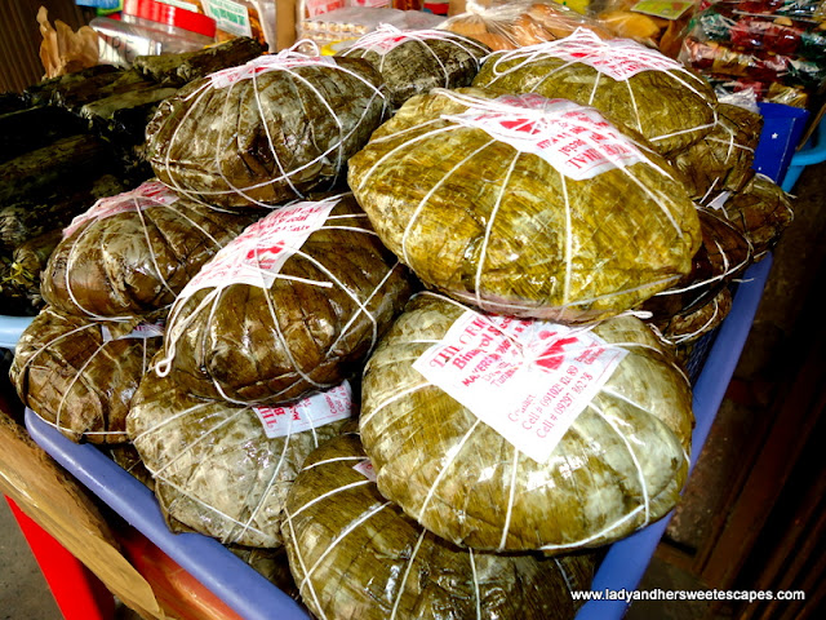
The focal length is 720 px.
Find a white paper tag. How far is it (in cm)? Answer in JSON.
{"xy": [522, 375], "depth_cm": 40.4}
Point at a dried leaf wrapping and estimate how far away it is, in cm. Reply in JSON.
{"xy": [522, 208], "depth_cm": 38.6}
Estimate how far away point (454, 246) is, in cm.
38.8
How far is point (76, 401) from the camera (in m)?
0.530
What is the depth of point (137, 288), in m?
0.505
